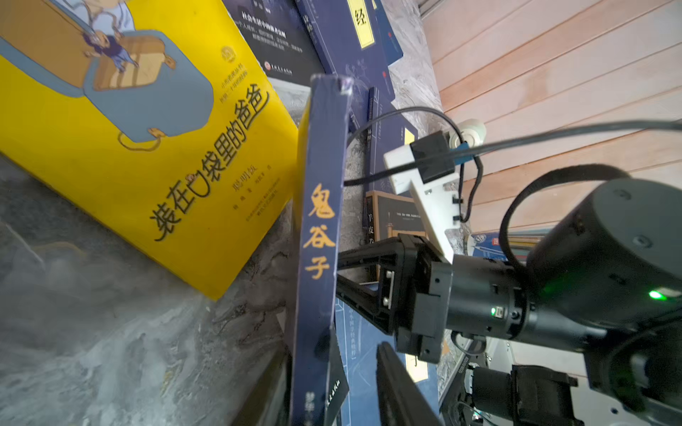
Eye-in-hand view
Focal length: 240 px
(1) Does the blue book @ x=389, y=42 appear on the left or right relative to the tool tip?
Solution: Right!
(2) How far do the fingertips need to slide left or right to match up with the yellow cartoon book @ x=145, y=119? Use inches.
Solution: Roughly 4.3 inches to the left.
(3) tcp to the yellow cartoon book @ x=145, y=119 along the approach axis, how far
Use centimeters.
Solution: 8.6 centimeters in the pointing direction.
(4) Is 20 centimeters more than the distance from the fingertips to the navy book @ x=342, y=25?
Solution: No.
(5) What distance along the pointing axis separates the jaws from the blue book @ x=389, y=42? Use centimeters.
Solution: 38.3 centimeters along the approach axis.
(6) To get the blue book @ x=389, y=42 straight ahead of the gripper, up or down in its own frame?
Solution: Move up.
